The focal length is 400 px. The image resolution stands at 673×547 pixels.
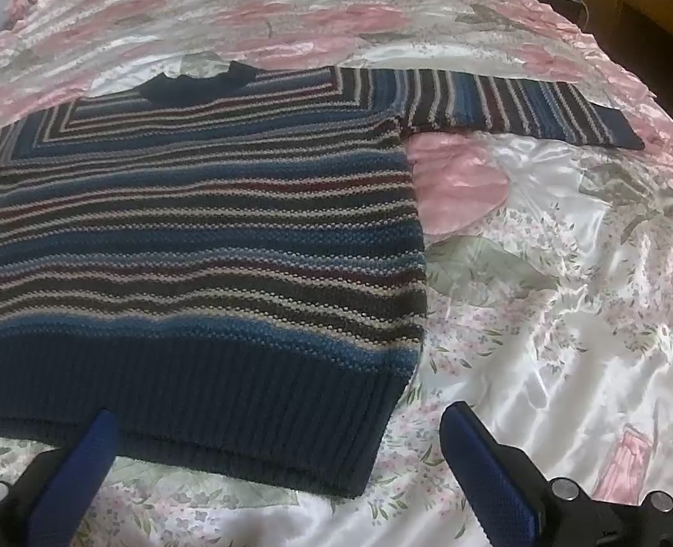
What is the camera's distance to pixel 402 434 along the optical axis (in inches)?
9.58

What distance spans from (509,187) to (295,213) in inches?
8.24

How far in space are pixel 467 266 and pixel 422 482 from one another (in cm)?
16.9

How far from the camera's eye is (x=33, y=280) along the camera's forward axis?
0.962 feet

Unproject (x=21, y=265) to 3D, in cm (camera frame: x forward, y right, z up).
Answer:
(30.2, -30.4, 1.1)

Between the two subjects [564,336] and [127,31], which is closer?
[564,336]

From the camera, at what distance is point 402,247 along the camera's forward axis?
0.312m

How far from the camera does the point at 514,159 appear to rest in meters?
0.393

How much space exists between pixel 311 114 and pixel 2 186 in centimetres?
42.0

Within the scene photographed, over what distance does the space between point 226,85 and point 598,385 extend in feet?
1.892

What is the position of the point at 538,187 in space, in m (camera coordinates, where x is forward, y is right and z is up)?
(0.367, 0.208, 0.088)

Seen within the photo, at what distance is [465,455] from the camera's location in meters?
0.099

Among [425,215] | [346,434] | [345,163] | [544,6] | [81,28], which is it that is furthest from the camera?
[544,6]

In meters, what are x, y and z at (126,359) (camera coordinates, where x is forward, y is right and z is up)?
(0.258, -0.152, -0.063)

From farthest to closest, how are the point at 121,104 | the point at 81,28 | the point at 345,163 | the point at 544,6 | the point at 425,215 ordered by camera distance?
the point at 544,6 → the point at 81,28 → the point at 121,104 → the point at 345,163 → the point at 425,215

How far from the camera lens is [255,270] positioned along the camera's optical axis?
1.008ft

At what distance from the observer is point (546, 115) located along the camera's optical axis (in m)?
0.444

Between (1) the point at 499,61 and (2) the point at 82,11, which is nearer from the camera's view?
(1) the point at 499,61

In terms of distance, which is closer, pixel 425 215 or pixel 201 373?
pixel 201 373

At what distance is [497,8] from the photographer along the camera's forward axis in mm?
744

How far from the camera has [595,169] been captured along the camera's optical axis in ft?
1.294

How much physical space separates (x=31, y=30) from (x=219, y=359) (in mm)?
1191

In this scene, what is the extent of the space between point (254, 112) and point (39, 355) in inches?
14.88
